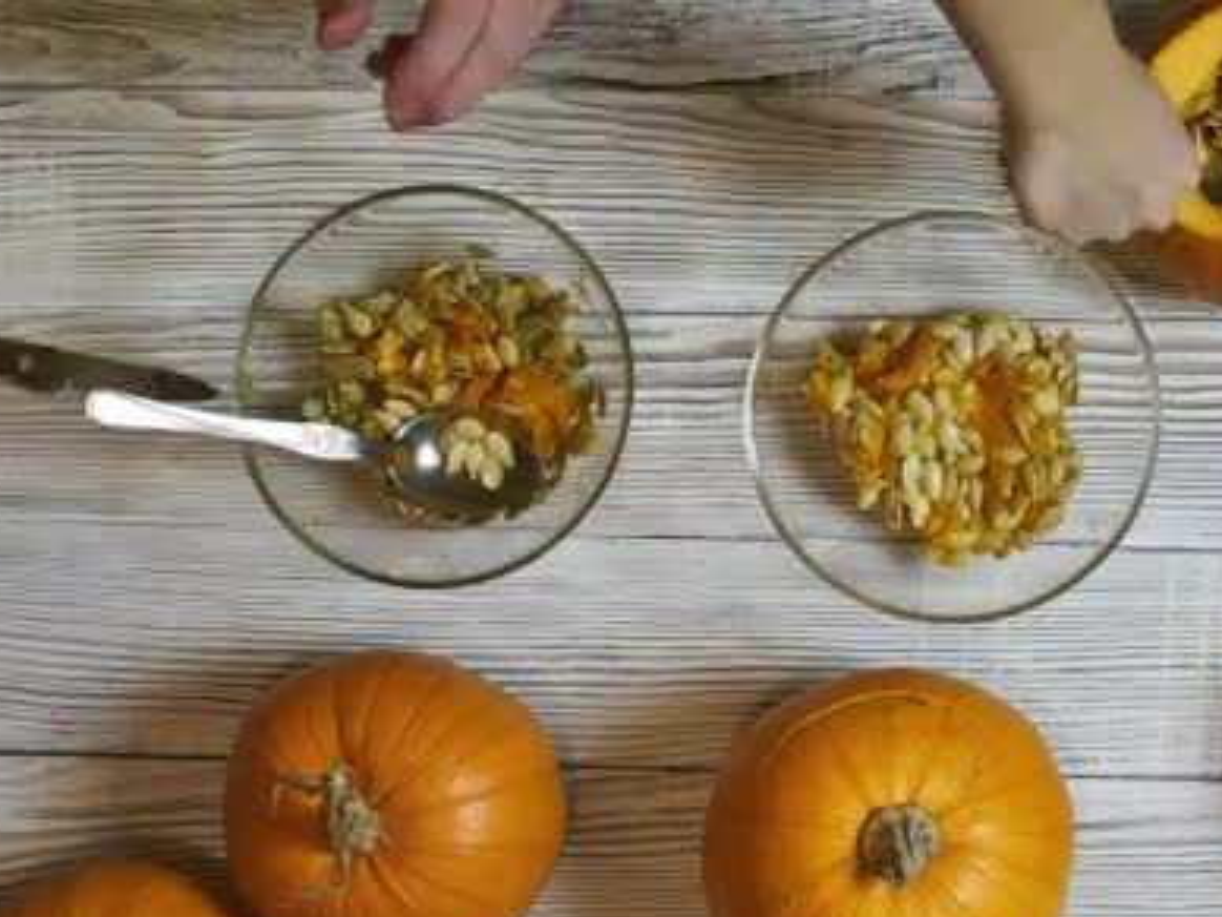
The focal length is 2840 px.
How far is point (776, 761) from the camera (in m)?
1.235
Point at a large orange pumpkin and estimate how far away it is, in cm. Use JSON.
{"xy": [889, 855], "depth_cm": 118.8}
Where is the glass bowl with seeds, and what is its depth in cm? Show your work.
Pixel: (952, 417)
Edge pixels: (748, 445), (1157, 392)
Size in the image = sqrt((1157 - 748)**2 + (445 - 392)**2) = 412 px
Physical size ~ 19.0 cm
Distance from the camera = focal length * physical size / size in the image = 2840 * 19.0 / 412 = 131.0 cm
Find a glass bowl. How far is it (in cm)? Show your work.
Pixel: (927, 291)
Edge pixels: (782, 537), (1113, 288)
Size in the image = sqrt((1113 - 782)**2 + (537 - 288)**2) = 414 px
Physical size ~ 19.1 cm
Distance from the camera = focal length * physical size / size in the image = 2840 * 19.1 / 414 = 131.0 cm
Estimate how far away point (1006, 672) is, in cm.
132.9
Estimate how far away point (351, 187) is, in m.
1.335
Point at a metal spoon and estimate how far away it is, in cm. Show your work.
Pixel: (335, 442)
Edge pixels: (89, 401), (543, 486)
Size in the image = sqrt((543 - 89)**2 + (486 - 401)**2) = 462 px
Physical size ~ 20.3 cm
Distance from the camera = focal length * physical size / size in the image = 2840 * 20.3 / 462 = 124.8 cm
